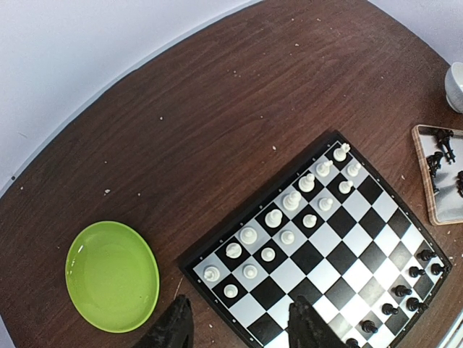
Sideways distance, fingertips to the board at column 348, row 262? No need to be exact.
The lateral shift required before the jaws line up with the board at column 348, row 262 is 5 in right.
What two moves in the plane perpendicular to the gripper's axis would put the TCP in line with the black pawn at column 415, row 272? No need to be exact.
The sideways and vertical offset from the gripper's axis to the black pawn at column 415, row 272 is 9 in right and 5 in down.
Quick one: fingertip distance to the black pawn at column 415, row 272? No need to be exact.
Right now, the black pawn at column 415, row 272 is 11 in from the gripper tips.
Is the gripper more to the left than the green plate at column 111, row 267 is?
no
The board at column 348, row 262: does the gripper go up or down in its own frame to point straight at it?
In the gripper's own frame, pointing straight at the board at column 348, row 262 requires the gripper to move down.
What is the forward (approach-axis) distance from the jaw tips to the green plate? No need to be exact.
In the gripper's forward direction, the gap from the tips to the green plate measures 6 in.
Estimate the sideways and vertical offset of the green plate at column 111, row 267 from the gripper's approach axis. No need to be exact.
The alignment correction needed for the green plate at column 111, row 267 in the gripper's own frame is 7 in left and 6 in down.
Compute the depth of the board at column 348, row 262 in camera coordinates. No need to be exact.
The board at column 348, row 262 is at a depth of 11 in.
